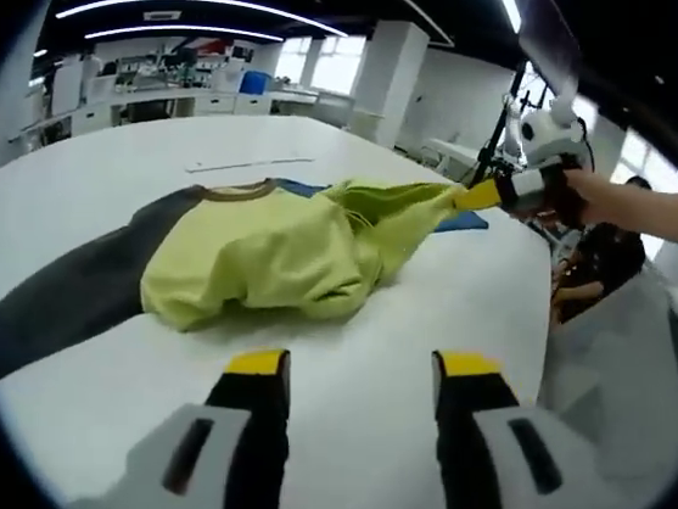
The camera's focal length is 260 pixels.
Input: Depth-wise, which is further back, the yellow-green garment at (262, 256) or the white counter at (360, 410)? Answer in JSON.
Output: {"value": "yellow-green garment"}
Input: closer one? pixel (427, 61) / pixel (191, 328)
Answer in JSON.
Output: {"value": "pixel (191, 328)"}
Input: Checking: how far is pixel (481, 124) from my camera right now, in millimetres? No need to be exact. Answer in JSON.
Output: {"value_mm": 3832}
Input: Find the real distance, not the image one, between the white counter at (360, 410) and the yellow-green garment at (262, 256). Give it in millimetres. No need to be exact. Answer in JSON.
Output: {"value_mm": 130}
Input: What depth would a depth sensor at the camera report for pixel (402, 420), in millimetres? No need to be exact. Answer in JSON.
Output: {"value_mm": 151}
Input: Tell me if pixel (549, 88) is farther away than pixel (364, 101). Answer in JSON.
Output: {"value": false}
